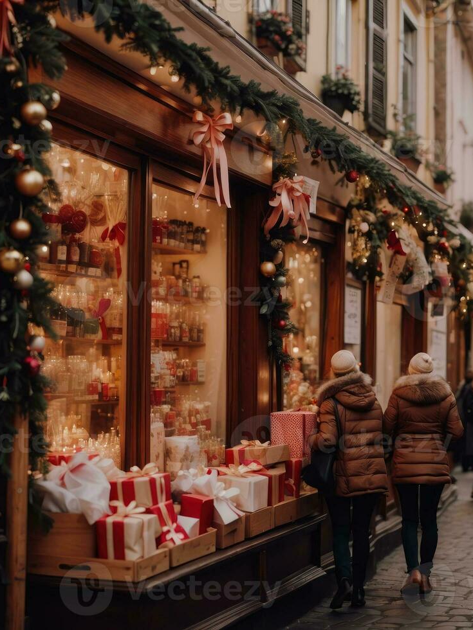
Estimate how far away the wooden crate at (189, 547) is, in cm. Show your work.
Edges: (169, 559), (216, 538)
Actual span ~ 30.4 cm
Span in the image = sqrt((216 - 169)**2 + (559 - 538)**2) = 51 px
Focal length ~ 1030 px
Distance from the camera = focal length * actual span / span in the image = 1030 * 30.4 / 51 = 614.0 cm
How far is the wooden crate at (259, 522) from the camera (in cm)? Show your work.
Edges: (272, 506), (246, 538)
Actual span ~ 28.1 cm
Span in the image = sqrt((272 - 246)**2 + (538 - 506)**2) = 41 px
Distance from the camera = focal length * actual span / span in the image = 1030 * 28.1 / 41 = 705.9 cm
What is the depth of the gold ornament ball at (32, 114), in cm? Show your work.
Edges: (20, 112), (47, 112)
Actual span ~ 12.8 cm
Span in the image = 47 - 20 = 27 px
Distance from the camera = focal length * actual span / span in the image = 1030 * 12.8 / 27 = 488.3 cm
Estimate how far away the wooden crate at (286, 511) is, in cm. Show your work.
Edges: (297, 498), (274, 527)
Actual span ~ 26.6 cm
Span in the image = sqrt((297 - 274)**2 + (527 - 498)**2) = 37 px
Distance from the camera = focal length * actual span / span in the image = 1030 * 26.6 / 37 = 740.5 cm
